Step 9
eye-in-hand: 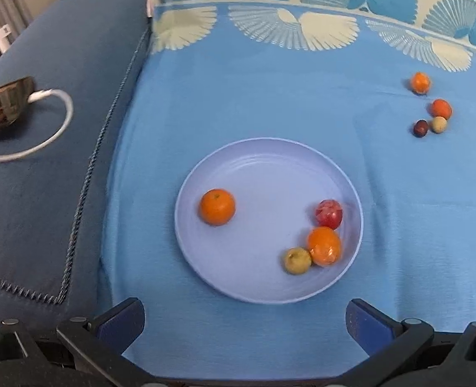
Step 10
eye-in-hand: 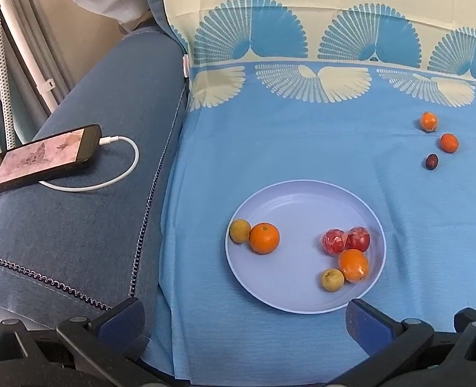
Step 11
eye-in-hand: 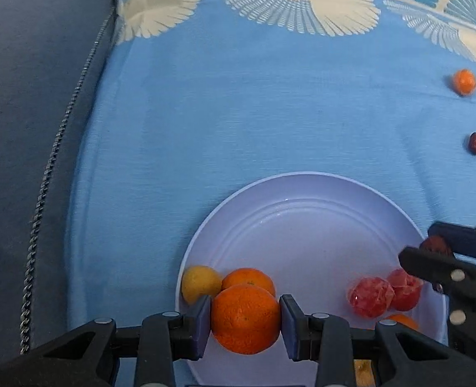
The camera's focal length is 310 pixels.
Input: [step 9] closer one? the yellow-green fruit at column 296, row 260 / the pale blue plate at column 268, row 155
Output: The yellow-green fruit
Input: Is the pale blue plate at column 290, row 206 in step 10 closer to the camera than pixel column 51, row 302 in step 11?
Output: No
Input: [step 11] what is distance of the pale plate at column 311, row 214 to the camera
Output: 0.238 m
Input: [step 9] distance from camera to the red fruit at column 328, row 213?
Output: 0.313 m
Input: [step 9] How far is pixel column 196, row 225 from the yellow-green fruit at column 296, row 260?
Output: 0.111 m
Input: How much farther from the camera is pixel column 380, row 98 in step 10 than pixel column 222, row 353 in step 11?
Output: 0.415 m
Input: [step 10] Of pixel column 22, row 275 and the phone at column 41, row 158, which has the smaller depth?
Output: Pixel column 22, row 275
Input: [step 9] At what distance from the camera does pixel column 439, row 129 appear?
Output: 0.400 m
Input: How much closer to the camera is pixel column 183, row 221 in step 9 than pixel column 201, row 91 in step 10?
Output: 0.367 m
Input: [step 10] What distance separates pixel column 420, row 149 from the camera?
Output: 0.486 m
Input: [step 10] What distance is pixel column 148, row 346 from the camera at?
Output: 0.301 m
